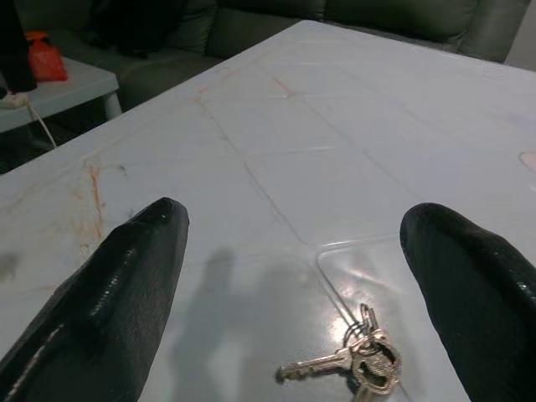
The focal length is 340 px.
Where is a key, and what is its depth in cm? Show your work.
Pixel: (341, 359)
Opposite edges: (278, 372), (352, 357)
Apparent size = √((352 − 278)² + (372 − 357)²) = 76 px
Real size ≈ 3.4 cm
Distance from the camera = focal length × real size ÷ apparent size = 340 × 3.4 ÷ 76 = 15.2 cm
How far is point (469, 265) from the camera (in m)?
0.072
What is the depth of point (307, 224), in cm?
21.8
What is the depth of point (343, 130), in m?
0.329
